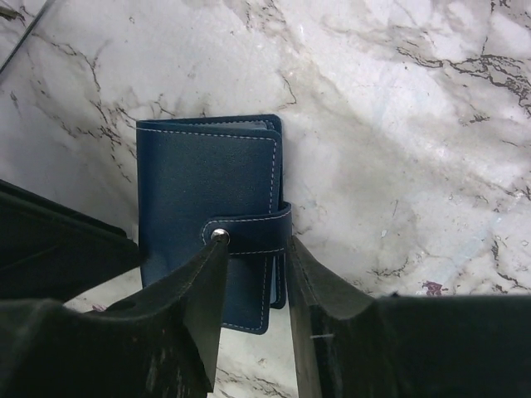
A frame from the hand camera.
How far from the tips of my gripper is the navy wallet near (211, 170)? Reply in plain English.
Distance from the fingertips to the navy wallet near (211, 170): 1.6 in.

